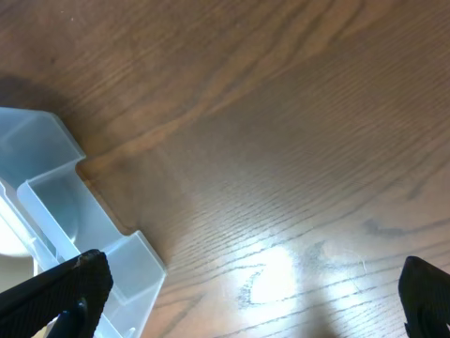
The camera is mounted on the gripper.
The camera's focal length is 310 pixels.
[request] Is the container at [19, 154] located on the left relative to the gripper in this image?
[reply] yes
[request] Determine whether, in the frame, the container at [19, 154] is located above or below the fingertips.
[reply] The container at [19, 154] appears above the fingertips in the frame.
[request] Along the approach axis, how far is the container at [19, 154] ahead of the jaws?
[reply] It's 18.3 cm.
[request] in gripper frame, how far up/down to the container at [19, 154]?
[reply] It's 3.2 cm down.
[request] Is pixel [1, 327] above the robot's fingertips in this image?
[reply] No.
